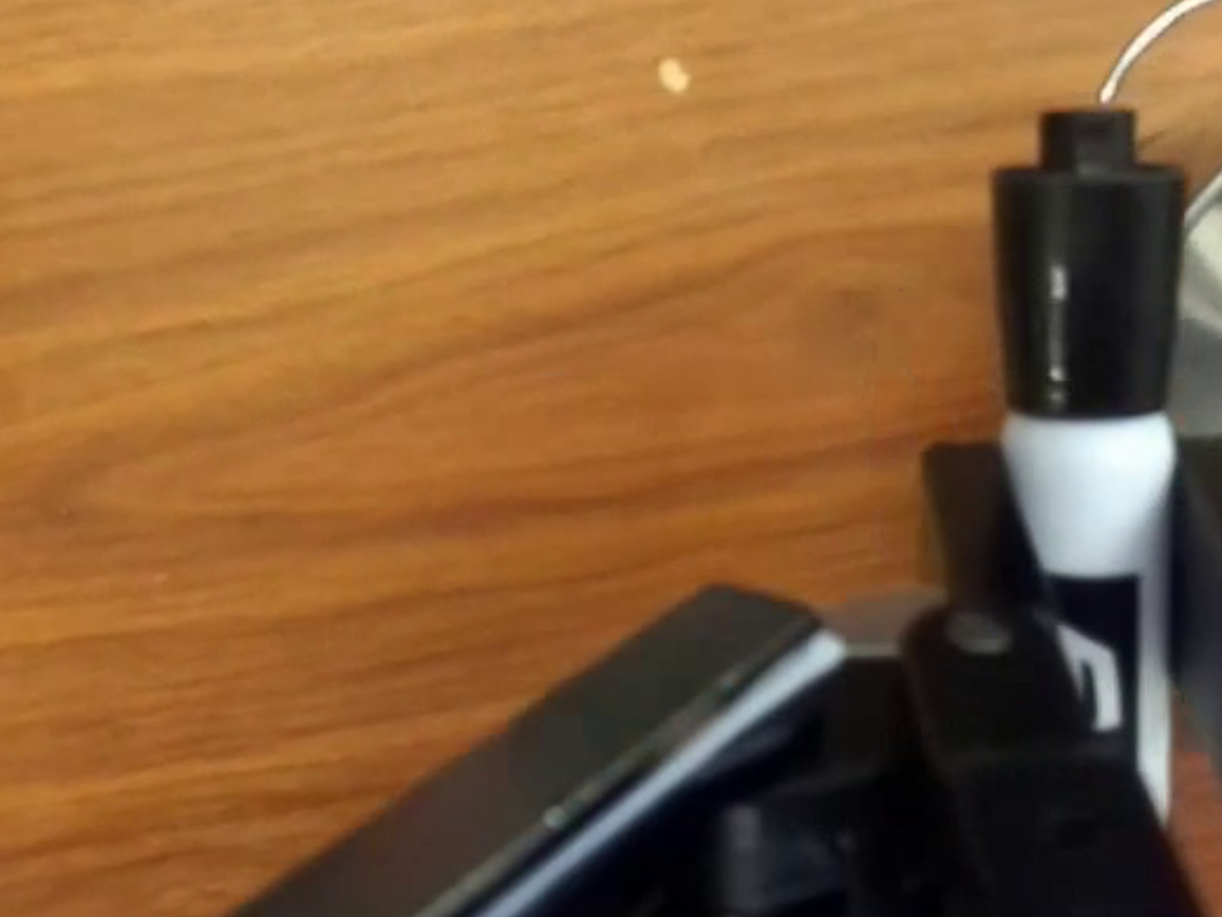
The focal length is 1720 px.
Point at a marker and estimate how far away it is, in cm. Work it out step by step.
Location: (1096, 201)
Endpoints: (1006, 460), (1176, 460)
Span in the image = 1176 - 1006 = 170 px
True span ~ 1.6 cm
Depth = focal length * true span / span in the image = 1720 * 1.6 / 170 = 16.2 cm
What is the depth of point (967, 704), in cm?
11.5
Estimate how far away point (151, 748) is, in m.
0.292
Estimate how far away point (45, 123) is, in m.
0.275
